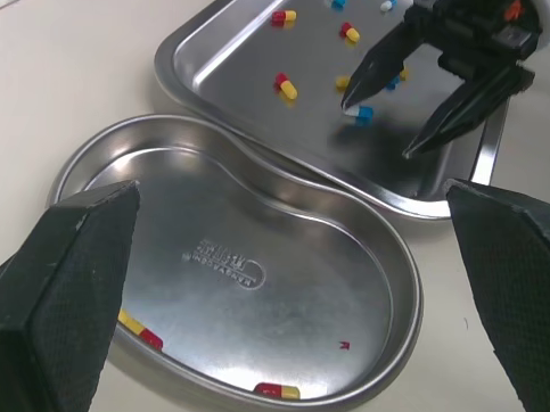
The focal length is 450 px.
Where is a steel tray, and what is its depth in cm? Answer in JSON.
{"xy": [262, 268], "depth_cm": 21.6}
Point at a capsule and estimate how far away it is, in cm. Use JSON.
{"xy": [270, 389], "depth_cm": 17.8}
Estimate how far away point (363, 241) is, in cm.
22.4
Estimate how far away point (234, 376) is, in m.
0.182
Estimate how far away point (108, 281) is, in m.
0.081
